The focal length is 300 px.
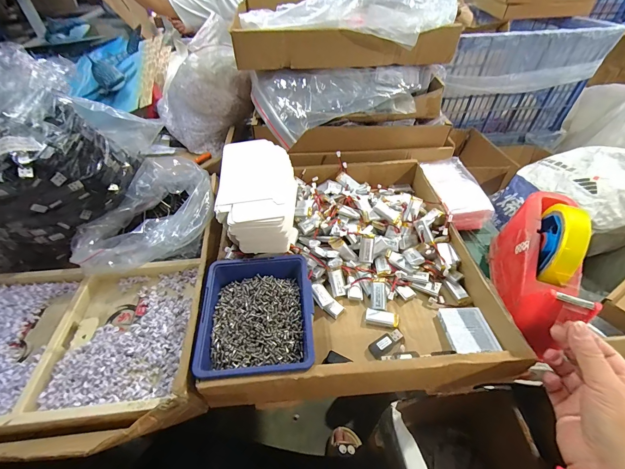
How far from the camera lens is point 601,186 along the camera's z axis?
2.948ft

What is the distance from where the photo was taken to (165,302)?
0.396 m

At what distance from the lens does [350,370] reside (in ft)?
0.959

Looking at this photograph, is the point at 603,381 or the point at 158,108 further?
the point at 158,108

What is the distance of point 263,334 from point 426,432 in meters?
0.774

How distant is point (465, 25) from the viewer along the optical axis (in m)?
1.422

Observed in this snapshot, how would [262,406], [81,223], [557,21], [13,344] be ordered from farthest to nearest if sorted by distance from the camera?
[557,21] → [81,223] → [13,344] → [262,406]

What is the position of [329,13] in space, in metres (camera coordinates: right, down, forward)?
(0.026, -0.342, 0.458)

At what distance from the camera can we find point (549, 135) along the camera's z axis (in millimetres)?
1422

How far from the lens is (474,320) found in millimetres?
369

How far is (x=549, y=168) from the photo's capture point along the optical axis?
39.95 inches

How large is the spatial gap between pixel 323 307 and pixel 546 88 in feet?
4.985

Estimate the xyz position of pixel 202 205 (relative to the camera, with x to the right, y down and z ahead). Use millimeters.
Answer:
(-165, -43, 443)

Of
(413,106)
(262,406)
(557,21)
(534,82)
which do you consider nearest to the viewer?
(262,406)

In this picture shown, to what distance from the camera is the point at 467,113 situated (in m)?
1.323

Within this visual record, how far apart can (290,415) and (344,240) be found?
81.7 centimetres

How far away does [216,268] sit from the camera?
1.219 ft

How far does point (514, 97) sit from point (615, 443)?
1469 mm

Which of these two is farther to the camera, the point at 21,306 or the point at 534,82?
the point at 534,82

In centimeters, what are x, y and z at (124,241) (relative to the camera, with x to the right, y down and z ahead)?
(-25.3, 1.0, 39.6)

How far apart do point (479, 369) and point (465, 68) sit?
49.53 inches

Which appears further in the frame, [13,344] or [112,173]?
[112,173]

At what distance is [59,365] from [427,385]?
0.415 m
